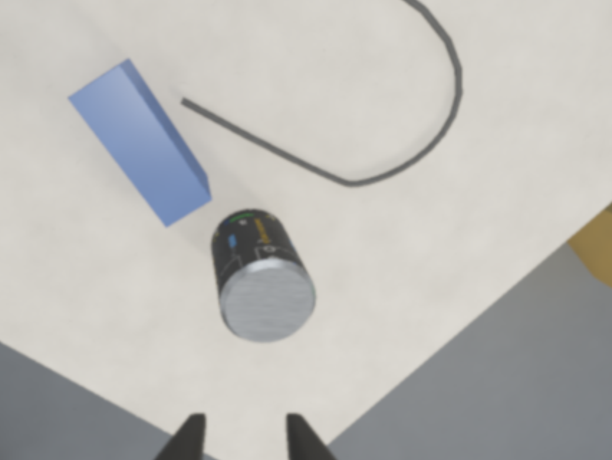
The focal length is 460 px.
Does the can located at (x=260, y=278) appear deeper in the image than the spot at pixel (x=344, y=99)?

No.

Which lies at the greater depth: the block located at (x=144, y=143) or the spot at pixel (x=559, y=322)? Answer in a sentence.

The spot at pixel (x=559, y=322) sits farther back.

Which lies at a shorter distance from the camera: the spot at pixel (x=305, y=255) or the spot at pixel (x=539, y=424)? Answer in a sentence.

That's the spot at pixel (x=305, y=255).

